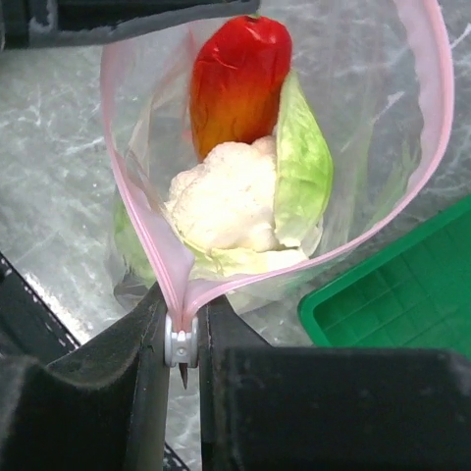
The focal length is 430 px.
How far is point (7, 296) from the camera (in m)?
0.430
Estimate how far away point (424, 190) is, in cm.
44.6
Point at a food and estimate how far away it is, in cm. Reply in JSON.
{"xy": [241, 64], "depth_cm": 20.2}
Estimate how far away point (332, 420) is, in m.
0.031
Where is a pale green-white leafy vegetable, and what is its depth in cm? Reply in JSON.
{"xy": [305, 162], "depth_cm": 20.6}
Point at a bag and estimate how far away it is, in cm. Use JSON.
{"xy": [375, 120], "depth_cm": 45.8}
